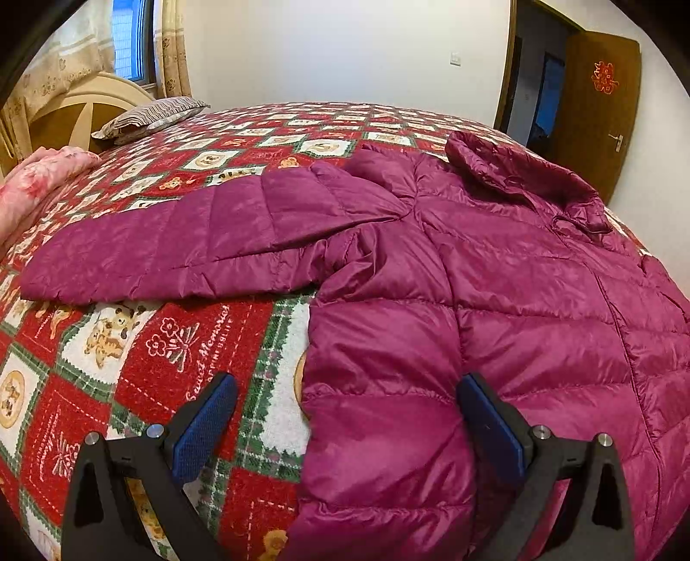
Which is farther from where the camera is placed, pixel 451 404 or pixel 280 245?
pixel 280 245

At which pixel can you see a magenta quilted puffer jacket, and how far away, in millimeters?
(496, 276), 136 millimeters

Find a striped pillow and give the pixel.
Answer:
[147, 117]

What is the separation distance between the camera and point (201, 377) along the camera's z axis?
0.343 feet

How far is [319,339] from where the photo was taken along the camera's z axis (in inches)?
4.20

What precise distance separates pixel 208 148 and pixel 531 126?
4.077 meters

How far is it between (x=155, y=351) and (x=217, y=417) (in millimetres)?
60

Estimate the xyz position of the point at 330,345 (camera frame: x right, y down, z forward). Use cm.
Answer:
(-0.7, 1.9, 10.4)

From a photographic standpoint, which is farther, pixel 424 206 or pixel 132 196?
pixel 132 196

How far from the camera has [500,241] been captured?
0.167 m

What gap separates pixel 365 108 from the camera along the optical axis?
0.788 meters

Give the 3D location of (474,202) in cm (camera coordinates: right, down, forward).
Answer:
(11.3, -8.4, 20.9)

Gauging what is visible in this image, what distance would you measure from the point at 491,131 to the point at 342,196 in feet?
3.076

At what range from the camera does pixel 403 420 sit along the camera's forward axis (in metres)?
0.082

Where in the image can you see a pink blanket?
(30, 181)

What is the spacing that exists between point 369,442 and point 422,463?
0.019m

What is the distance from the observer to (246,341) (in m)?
0.119

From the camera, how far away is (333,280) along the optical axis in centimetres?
12.8

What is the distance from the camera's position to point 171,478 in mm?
44
